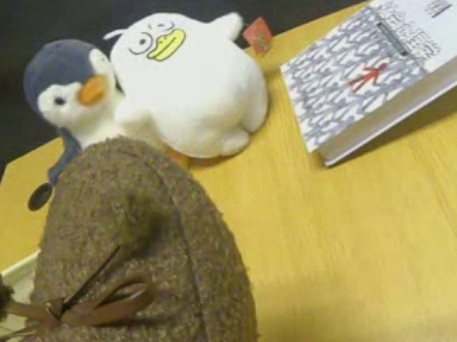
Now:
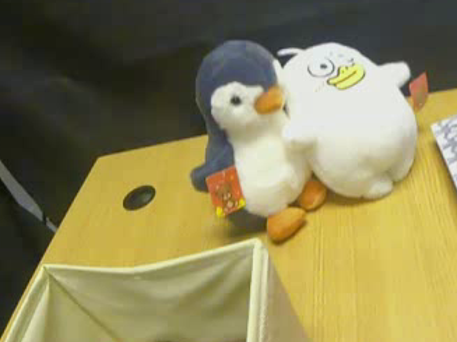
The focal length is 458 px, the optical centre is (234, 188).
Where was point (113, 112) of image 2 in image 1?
[4, 120]
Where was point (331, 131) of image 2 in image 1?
[163, 103]
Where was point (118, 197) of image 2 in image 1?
[24, 200]
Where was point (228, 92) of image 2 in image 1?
[50, 95]
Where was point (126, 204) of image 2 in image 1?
[31, 205]
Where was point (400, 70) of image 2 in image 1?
[230, 22]
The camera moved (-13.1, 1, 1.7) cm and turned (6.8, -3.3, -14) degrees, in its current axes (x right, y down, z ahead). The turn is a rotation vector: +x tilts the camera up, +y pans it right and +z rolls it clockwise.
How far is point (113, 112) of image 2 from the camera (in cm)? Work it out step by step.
In image 1: (4, 120)
Lens distortion: too large to triangulate
Depth: about 80.0 cm
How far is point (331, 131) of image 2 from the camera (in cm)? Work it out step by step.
In image 1: (163, 103)
Lens distortion: too large to triangulate
Depth: about 46.8 cm
